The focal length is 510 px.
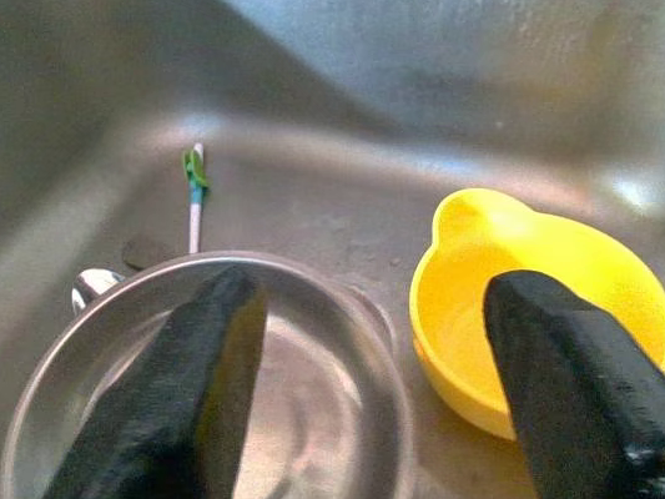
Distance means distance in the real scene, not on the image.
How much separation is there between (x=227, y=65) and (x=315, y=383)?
210 mm

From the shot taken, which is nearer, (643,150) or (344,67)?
(643,150)

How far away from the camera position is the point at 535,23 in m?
0.24

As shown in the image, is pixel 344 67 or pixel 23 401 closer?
pixel 23 401

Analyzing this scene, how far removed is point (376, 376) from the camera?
20.1cm

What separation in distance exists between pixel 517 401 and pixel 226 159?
11.60 inches

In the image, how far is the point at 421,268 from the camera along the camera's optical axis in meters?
0.22

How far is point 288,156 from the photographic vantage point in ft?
1.12

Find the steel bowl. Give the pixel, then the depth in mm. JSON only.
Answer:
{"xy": [296, 412], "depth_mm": 216}

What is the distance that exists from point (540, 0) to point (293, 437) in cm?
22.5

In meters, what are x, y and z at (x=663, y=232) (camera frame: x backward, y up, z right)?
(-0.257, 0.009, 0.172)

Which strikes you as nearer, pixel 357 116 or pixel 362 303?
pixel 362 303

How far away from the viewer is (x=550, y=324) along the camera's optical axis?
7.5 centimetres

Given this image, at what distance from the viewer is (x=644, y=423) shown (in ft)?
0.19

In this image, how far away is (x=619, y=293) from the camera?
0.726ft

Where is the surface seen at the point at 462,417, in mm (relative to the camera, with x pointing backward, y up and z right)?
(-231, -78, 61)

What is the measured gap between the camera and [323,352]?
22.2 cm

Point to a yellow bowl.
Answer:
(464,306)
